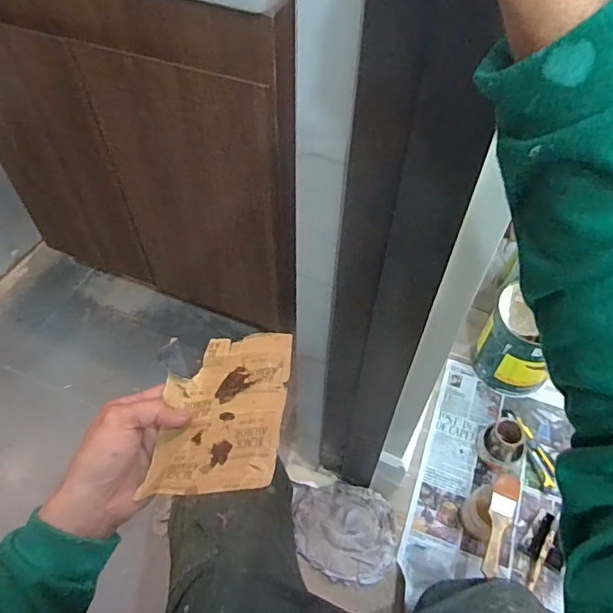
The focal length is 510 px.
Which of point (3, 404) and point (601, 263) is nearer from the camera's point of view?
point (601, 263)

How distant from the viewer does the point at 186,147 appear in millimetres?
705

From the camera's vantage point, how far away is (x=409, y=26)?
0.329 meters

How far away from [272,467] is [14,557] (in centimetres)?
19.6

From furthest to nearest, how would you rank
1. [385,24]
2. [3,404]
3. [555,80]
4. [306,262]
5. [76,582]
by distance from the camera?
1. [3,404]
2. [306,262]
3. [76,582]
4. [385,24]
5. [555,80]

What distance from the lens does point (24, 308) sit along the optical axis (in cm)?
123.0

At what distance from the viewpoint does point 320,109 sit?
0.414 metres

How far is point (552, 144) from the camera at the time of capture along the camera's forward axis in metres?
0.206

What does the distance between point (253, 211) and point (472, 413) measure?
25.58 inches

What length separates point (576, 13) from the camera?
0.189 m

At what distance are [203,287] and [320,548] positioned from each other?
1.661 feet

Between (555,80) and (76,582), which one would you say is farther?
(76,582)

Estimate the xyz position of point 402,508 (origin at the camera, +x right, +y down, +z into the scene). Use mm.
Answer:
(177, 371, 949)

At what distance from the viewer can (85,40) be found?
0.626 meters

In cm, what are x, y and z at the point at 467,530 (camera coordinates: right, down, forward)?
(28.6, 39.7, 91.7)

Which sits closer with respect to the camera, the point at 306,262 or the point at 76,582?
the point at 76,582

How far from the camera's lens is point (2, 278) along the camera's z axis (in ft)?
4.229

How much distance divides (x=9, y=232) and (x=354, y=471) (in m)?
0.981

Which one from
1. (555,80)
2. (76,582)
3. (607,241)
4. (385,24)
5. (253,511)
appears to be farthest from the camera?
(253,511)

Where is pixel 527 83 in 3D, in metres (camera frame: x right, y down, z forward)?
(0.086, -0.087, 0.202)

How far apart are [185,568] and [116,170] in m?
0.587

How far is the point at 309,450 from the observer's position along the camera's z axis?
1035mm

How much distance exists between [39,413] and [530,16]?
1.136m
